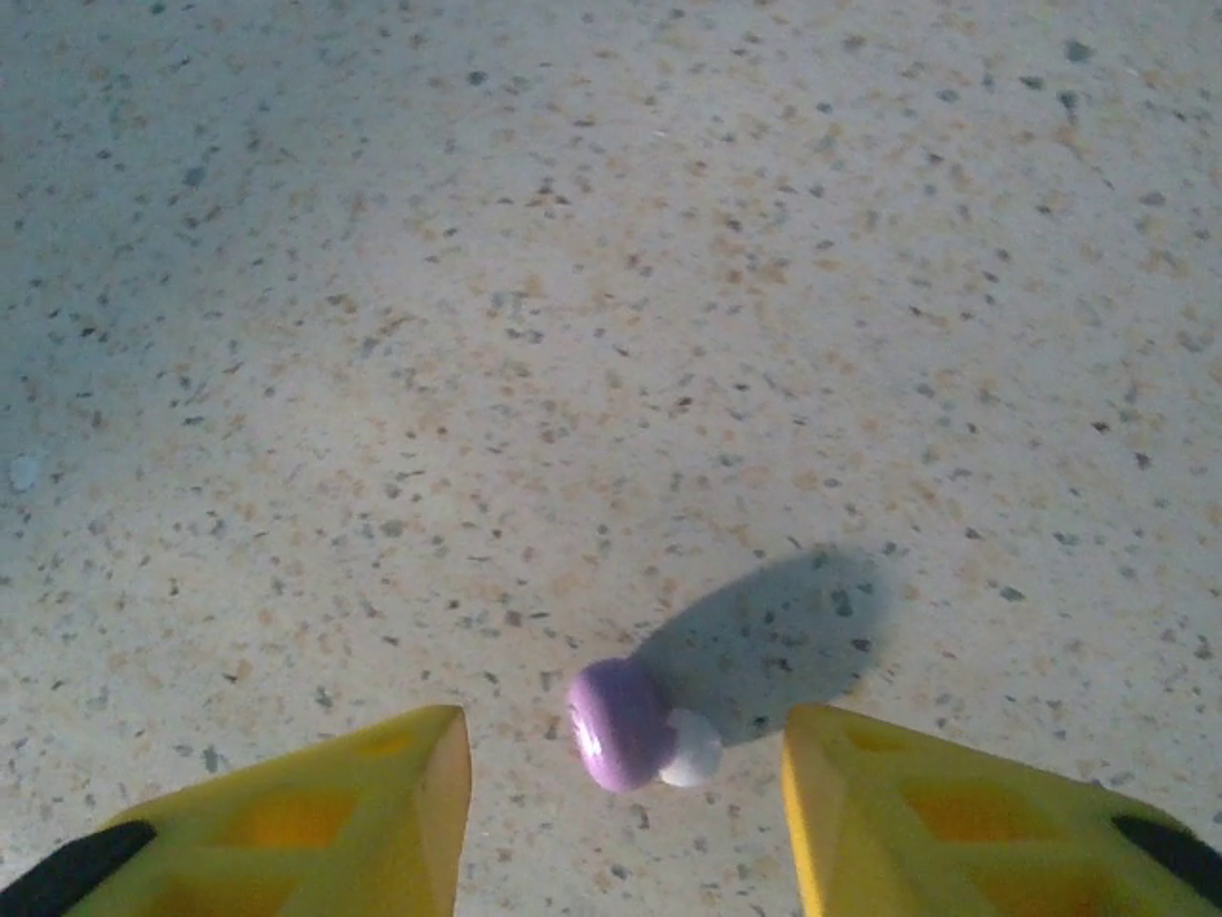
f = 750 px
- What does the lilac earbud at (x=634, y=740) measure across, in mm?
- 23 millimetres.
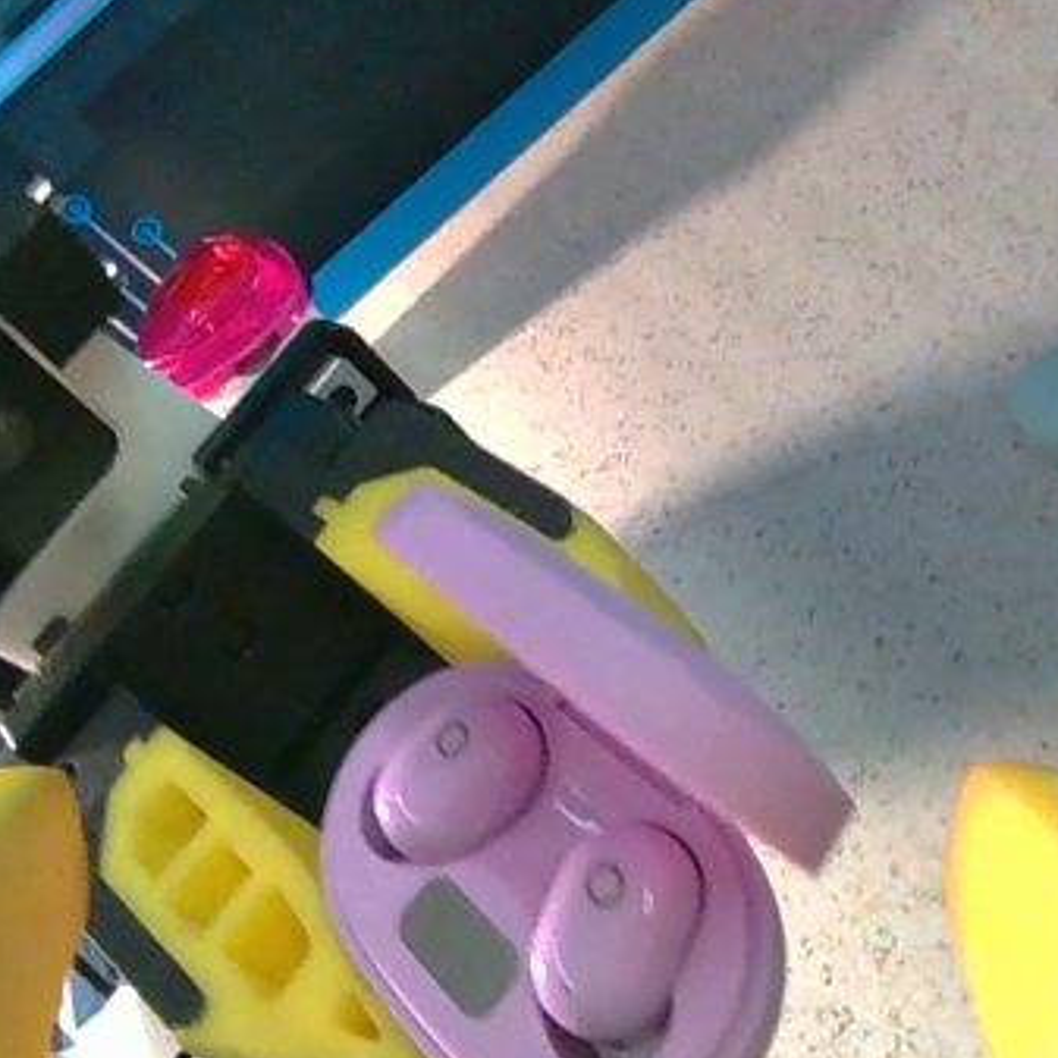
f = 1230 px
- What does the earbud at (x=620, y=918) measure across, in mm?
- 15 millimetres.
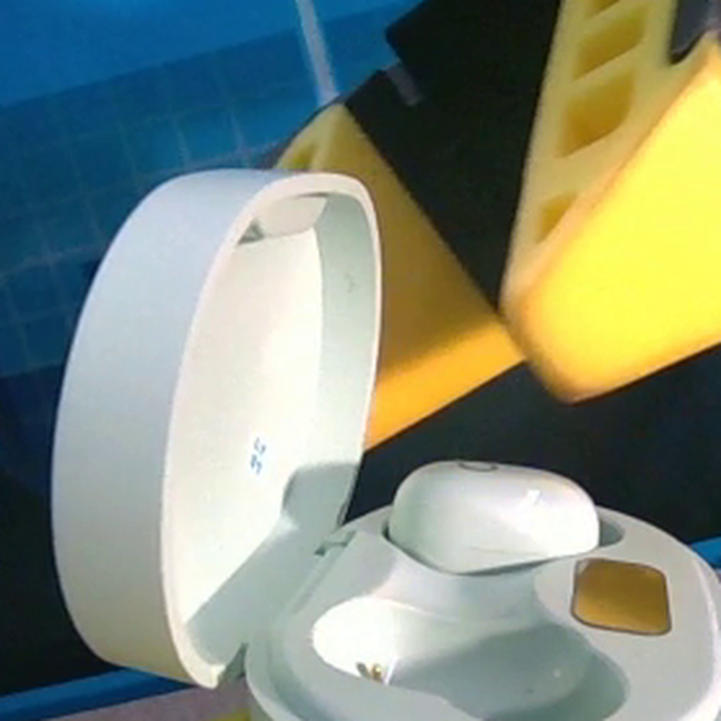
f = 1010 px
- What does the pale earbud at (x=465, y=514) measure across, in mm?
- 10 millimetres.
